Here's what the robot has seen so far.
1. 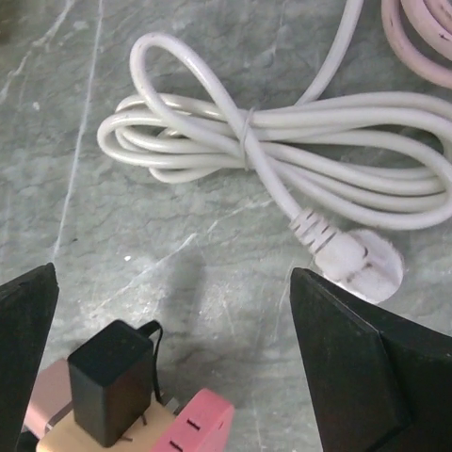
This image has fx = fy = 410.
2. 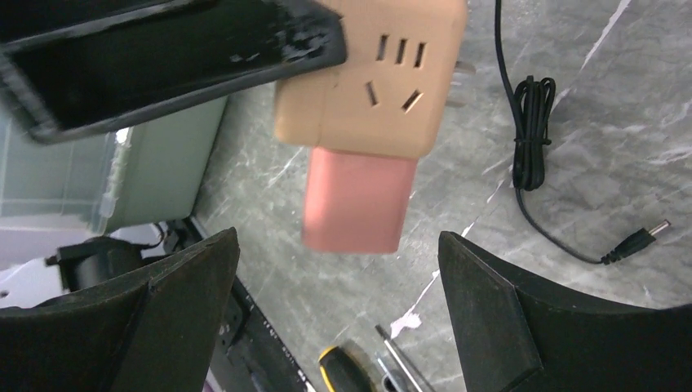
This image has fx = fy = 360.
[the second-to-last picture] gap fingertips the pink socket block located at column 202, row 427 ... 8 cm
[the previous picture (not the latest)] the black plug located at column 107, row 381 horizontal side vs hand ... Left
